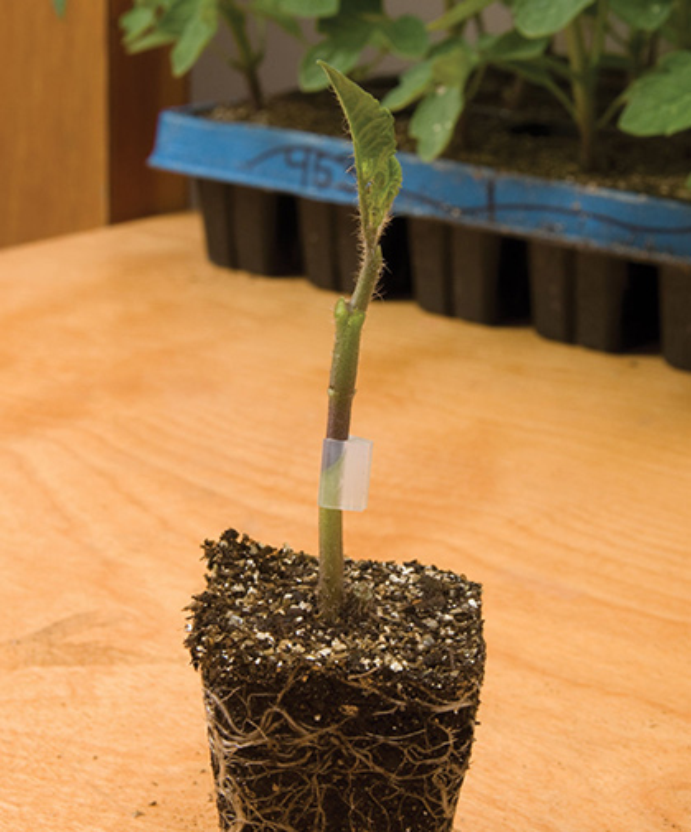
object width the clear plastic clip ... 0.008 m
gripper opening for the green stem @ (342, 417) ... 0.003 m
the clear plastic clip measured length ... 0.012 m
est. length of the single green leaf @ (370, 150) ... 0.028 m
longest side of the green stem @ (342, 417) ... 0.063 m
